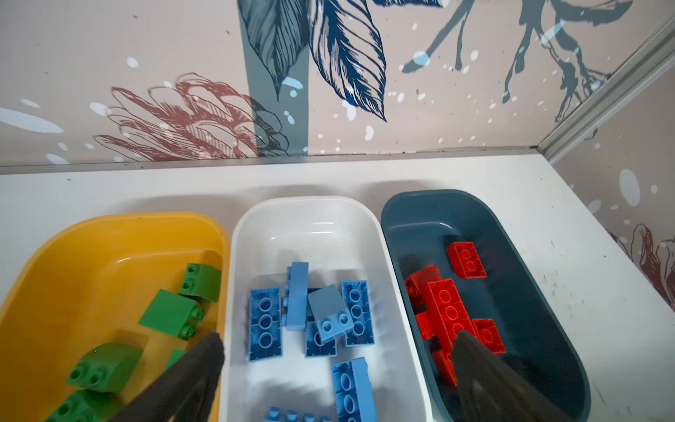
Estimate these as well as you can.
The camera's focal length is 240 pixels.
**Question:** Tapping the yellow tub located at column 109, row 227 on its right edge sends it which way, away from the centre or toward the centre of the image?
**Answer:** away from the centre

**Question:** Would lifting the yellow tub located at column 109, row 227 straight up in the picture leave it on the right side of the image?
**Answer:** no

